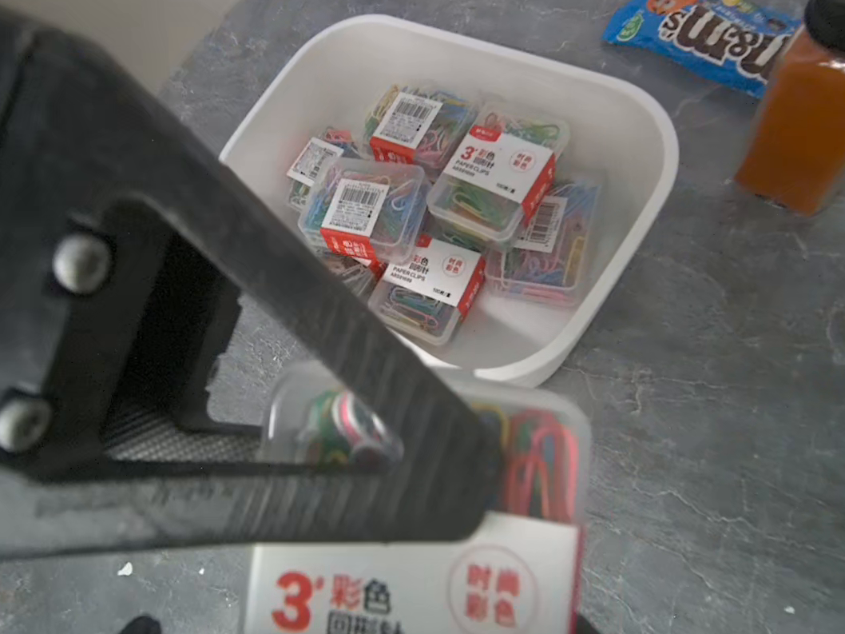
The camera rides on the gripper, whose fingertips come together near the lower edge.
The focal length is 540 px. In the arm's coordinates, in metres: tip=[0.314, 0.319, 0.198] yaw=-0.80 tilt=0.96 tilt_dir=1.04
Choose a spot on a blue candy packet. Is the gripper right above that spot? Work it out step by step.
Blue candy packet: at (701, 26)
Spot straight below the gripper: (360, 631)
Offset right in the image ≈ 0.145 m
Offset up in the image ≈ 0.283 m
Image right, in the arm's axes = (cos(yaw), sin(yaw)) = (cos(-0.80), sin(-0.80)) = (0.697, -0.717)
Image up, in the arm's axes = (-sin(yaw), cos(yaw)) = (0.717, 0.697)
Move = offset right × image right + offset up × image up = 0.145 × (0.697, -0.717) + 0.283 × (0.717, 0.697) = (0.304, 0.093) m
Goal = tip + move = (0.314, 0.319) + (0.304, 0.093) = (0.618, 0.412) m
Distance to move = √(0.304² + 0.093²) = 0.318 m
Lined up (within 0.02 m)? 0.318 ≥ 0.02, so no
